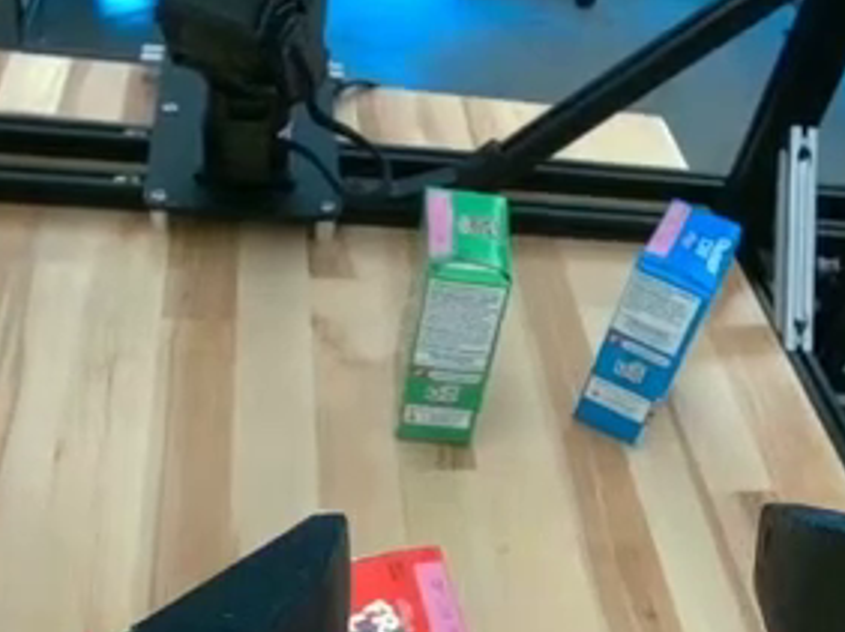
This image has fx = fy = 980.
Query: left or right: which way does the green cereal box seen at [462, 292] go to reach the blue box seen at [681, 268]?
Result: Right.
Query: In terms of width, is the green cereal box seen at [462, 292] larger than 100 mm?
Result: No.
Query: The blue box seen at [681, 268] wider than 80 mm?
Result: No.
